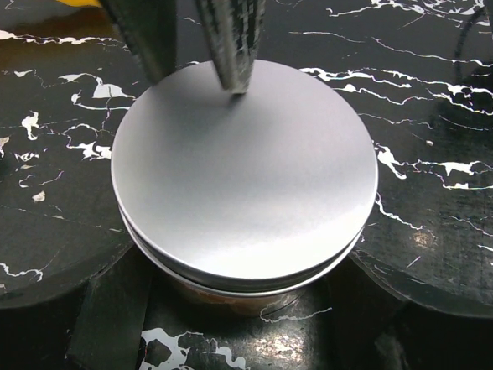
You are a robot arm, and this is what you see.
Report fingertip-to-flat silver lid @ column 244, row 166 range. Use millimeters.

Around 60 mm, I'd say.

